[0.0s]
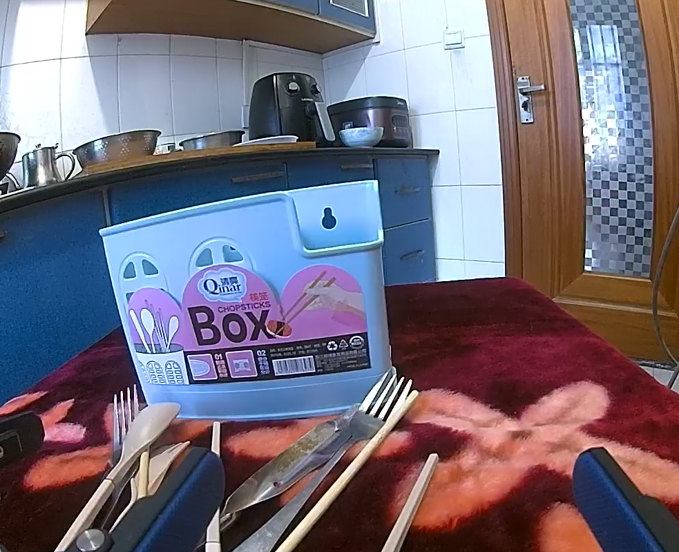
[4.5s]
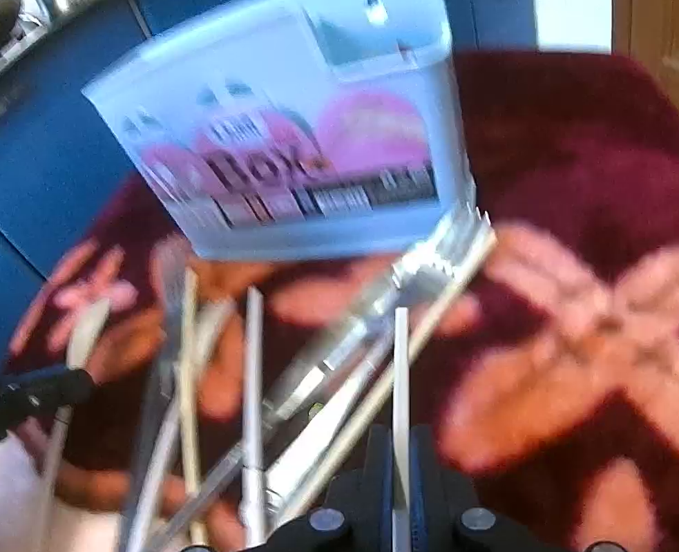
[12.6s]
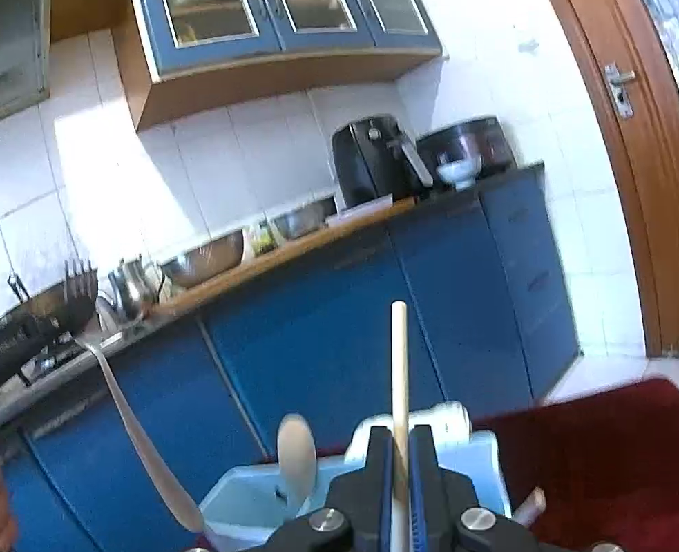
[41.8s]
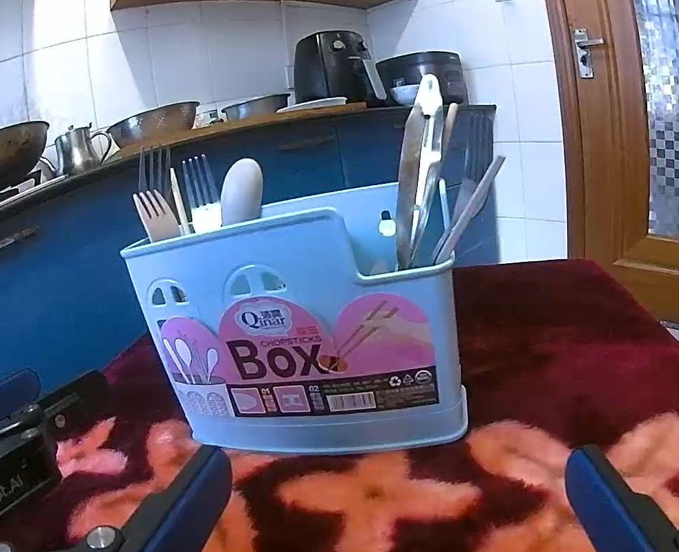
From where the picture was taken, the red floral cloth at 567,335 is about 304 mm away.
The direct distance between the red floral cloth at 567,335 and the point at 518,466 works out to 155 mm.
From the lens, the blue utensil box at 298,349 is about 221 mm away.
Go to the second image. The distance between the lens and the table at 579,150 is 245 mm.
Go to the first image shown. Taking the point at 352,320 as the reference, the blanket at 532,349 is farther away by 59 mm.
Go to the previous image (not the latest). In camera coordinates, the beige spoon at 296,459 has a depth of 248 mm.
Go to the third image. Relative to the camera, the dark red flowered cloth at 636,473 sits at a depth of 267 mm.
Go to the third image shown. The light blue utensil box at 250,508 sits 275 mm from the camera.
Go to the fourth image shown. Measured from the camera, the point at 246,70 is 1337 mm away.
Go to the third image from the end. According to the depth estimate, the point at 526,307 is 178 mm from the camera.
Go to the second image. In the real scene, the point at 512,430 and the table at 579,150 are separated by 204 mm, point to point.
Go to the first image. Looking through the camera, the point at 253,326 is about 257 mm away.
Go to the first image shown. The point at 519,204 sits 1463 mm from the camera.
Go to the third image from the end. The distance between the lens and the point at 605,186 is 218 mm.
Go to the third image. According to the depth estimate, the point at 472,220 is 1165 mm from the camera.
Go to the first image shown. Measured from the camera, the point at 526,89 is 1328 mm away.
